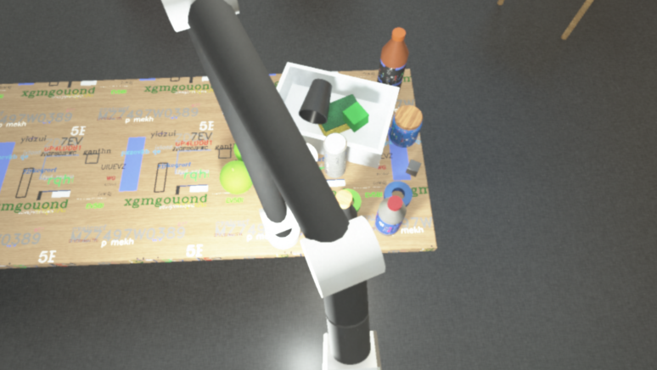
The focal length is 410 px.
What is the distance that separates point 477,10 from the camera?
2204mm

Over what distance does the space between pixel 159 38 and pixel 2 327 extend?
4.864ft

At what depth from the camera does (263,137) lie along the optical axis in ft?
1.233

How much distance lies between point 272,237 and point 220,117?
38.3 cm

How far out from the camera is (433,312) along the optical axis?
1.560m

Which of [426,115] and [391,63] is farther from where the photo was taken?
[426,115]

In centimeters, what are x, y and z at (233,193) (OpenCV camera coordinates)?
(-22.3, 1.9, 96.2)

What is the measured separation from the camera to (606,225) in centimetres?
169.8

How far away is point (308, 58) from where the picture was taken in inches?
81.88

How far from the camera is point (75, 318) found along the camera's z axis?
1563 mm

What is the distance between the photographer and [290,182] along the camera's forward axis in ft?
1.234

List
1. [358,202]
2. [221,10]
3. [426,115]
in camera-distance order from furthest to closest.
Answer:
[426,115] → [358,202] → [221,10]

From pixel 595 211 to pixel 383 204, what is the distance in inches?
52.36

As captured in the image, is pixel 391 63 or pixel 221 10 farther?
pixel 391 63

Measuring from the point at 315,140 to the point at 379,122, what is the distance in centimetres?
19.7

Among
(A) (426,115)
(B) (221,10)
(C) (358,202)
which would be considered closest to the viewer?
(B) (221,10)

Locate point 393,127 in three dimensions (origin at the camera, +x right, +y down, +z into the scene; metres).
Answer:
(0.159, -0.140, 0.999)

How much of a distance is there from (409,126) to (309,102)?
0.245 metres

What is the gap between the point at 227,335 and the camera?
1533mm

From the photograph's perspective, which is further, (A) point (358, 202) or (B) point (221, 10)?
(A) point (358, 202)

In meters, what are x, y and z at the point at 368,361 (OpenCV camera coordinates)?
(0.044, 0.191, 0.442)

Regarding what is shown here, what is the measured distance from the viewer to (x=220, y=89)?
48.4cm

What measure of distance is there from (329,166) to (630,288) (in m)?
1.409
